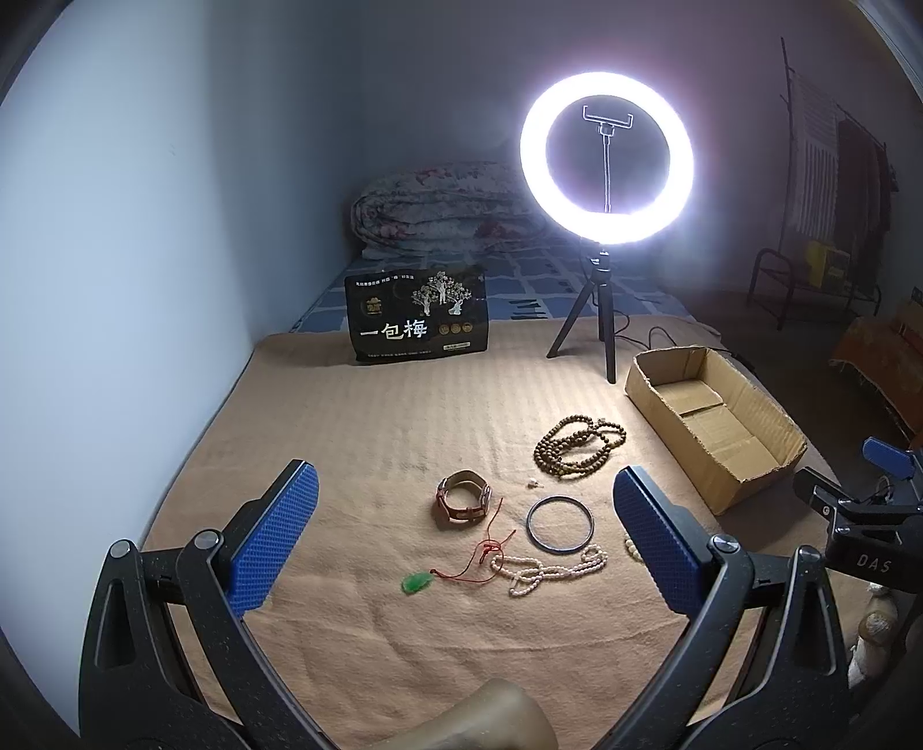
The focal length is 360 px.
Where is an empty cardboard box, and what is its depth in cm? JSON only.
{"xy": [716, 424], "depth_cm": 40.3}
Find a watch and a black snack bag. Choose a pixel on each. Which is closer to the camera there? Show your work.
Watch: pixel (463, 501), depth ≈ 35.5 cm
Black snack bag: pixel (419, 318), depth ≈ 57.2 cm
Depths: 35.5 < 57.2
Closer: watch
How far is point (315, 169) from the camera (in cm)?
86.2
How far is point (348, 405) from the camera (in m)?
0.497
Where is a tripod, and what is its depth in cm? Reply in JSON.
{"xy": [604, 296], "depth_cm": 50.7}
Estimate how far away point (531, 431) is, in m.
0.440
